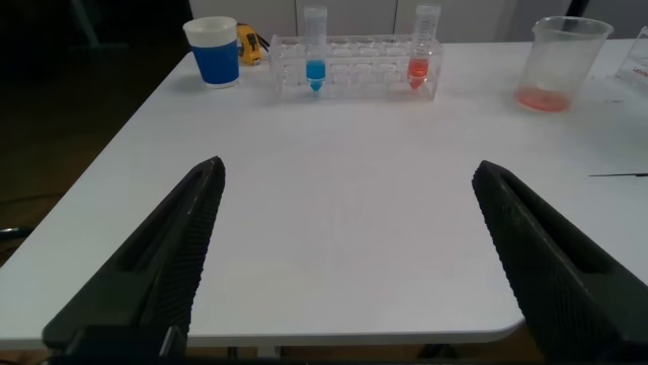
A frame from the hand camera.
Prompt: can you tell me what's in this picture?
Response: a gripper's two black fingers reach over a white table with a clear rack holding two tubes of colored liquid, a paper cup, a yellow tool and a clear beaker near the back.

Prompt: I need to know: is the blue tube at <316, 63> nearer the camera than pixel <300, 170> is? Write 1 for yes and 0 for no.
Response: 0

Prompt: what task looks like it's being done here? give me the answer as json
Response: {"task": "handling tubes of colored liquid in a lab-style setup"}

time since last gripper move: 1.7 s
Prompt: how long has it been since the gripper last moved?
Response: 1.7 seconds

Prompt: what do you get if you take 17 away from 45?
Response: 45 minus 17 is 28.

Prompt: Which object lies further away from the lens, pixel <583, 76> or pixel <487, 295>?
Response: pixel <583, 76>

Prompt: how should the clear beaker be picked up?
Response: grip it gently around the sides and keep it upright so the liquid doesn't spill.

